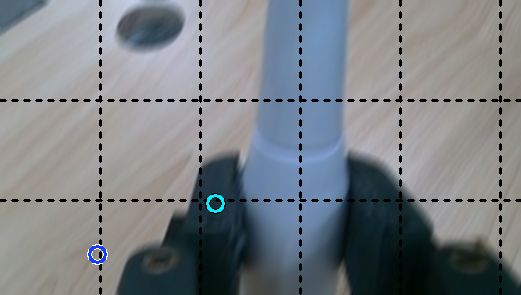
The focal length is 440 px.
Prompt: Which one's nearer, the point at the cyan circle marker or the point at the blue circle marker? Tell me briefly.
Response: The point at the cyan circle marker is in front.

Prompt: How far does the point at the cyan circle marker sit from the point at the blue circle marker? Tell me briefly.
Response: Approximately 16.5 centimeters.

